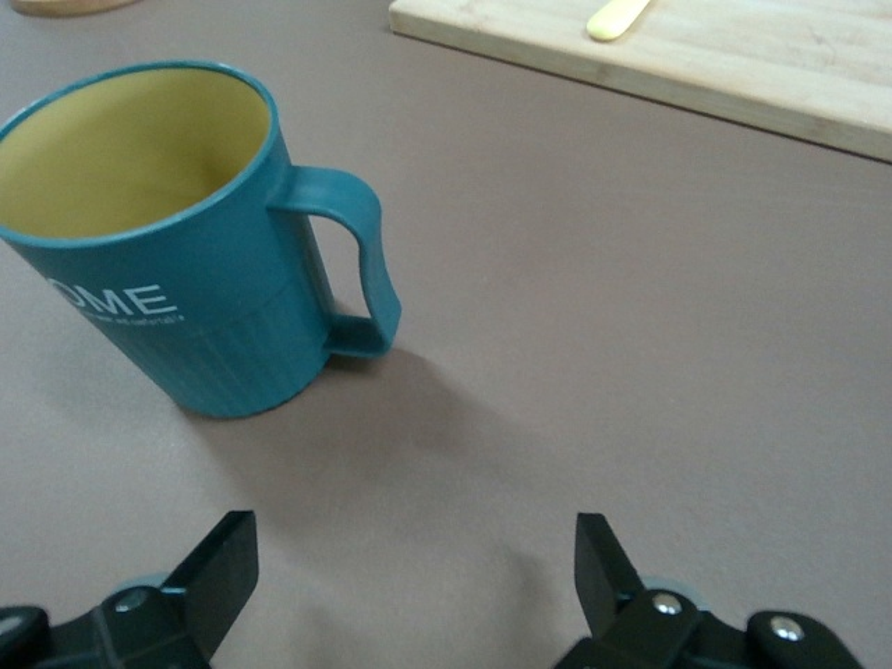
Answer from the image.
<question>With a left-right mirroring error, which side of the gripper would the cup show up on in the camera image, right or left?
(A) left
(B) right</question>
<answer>(B) right</answer>
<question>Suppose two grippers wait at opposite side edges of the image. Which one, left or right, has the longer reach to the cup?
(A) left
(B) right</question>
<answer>(B) right</answer>
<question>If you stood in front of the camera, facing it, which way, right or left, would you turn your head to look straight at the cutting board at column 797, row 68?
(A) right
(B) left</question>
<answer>(B) left</answer>
